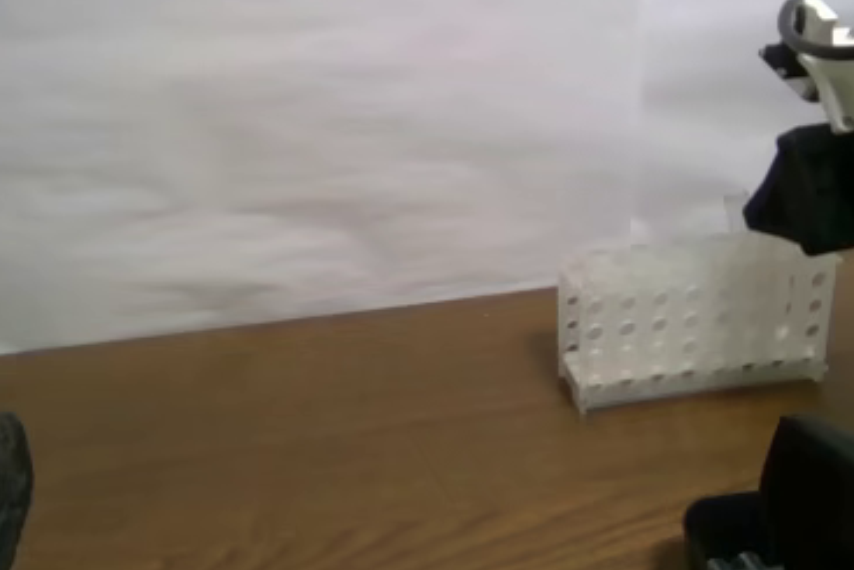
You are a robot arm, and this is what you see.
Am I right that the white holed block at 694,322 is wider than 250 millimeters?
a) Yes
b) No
b
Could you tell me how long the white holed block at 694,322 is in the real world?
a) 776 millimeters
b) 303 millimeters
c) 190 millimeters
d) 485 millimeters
c
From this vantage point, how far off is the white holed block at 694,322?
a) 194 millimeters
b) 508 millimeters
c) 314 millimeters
b
